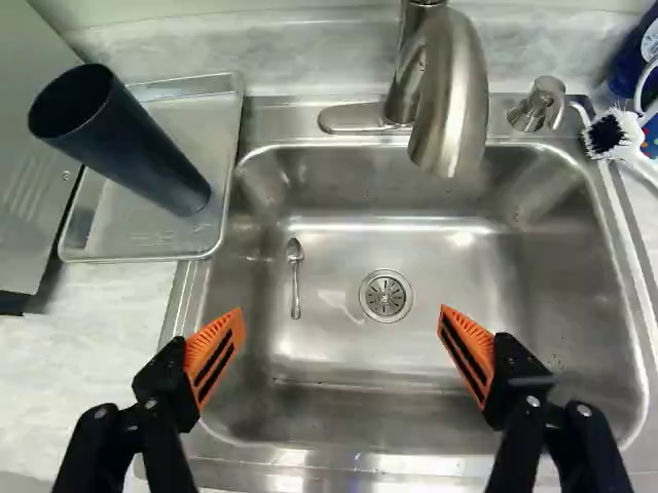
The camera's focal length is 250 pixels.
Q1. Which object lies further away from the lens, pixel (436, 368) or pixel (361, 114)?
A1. The more distant is pixel (436, 368).

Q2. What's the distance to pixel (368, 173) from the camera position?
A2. About 44.5 centimeters.

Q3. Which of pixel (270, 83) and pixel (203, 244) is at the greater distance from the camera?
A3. That's pixel (270, 83).

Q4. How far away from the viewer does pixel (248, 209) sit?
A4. The depth is 42.5 centimeters.

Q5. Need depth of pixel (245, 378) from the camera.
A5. 40.9 centimeters.

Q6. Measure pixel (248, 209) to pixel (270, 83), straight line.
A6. Around 22.1 centimeters, point to point.

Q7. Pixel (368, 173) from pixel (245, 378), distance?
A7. Close to 41.3 centimeters.

